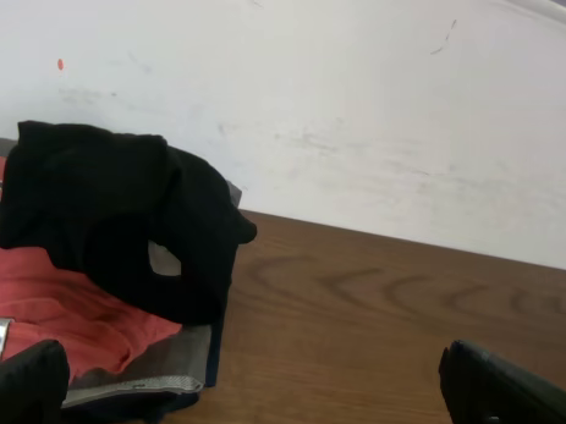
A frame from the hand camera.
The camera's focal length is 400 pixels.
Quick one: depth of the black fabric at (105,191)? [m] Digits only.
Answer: 0.269
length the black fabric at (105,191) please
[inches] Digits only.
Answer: 7.6
